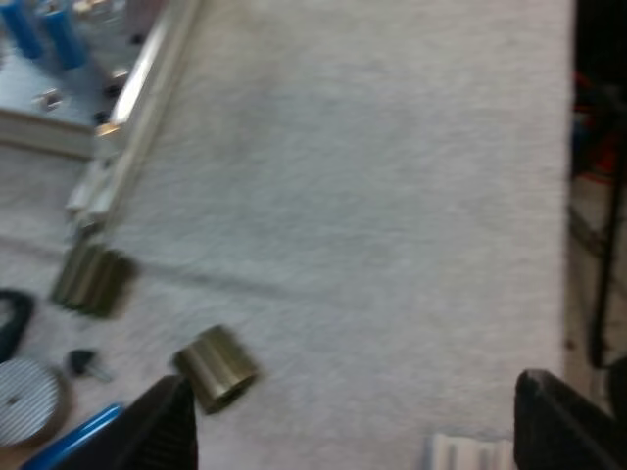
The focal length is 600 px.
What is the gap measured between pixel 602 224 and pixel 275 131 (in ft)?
3.226

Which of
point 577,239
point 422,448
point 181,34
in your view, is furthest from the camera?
point 577,239

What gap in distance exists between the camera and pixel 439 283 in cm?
43.5

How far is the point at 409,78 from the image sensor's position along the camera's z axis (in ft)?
1.638

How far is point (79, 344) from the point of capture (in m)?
0.400

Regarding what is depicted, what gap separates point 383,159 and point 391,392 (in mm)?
180

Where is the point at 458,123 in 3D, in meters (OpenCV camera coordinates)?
(0.112, -0.098, 0.486)

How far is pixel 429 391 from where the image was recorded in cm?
40.5

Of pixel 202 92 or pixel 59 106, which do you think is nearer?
pixel 59 106

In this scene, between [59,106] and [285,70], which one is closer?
[59,106]

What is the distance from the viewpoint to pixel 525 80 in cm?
50.6

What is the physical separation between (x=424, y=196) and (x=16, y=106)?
296 millimetres

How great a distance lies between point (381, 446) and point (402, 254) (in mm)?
136

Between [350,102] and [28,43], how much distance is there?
0.774 feet

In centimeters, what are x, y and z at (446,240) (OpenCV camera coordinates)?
(9.4, -0.3, 44.8)

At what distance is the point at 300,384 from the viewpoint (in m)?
0.401

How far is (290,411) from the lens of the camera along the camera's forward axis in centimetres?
39.4

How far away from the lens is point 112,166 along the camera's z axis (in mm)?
431

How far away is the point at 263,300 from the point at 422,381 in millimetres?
123

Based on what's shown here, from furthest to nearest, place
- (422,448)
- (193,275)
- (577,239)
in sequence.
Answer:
1. (577,239)
2. (193,275)
3. (422,448)

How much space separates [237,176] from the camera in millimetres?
455

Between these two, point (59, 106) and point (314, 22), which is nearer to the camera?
point (59, 106)

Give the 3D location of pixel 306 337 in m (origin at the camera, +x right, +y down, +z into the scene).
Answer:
(-0.010, 0.064, 0.413)
